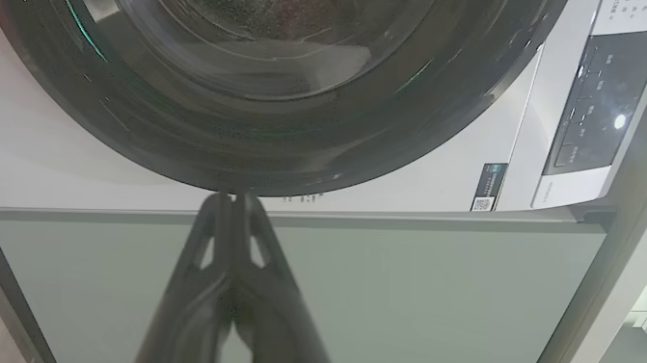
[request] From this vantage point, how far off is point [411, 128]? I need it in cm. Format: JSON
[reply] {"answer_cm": 47.6}
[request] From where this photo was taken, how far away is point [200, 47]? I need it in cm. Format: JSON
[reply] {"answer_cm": 48.3}
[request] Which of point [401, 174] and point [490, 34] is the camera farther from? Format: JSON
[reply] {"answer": "point [401, 174]"}
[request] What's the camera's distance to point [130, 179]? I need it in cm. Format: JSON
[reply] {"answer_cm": 54.0}
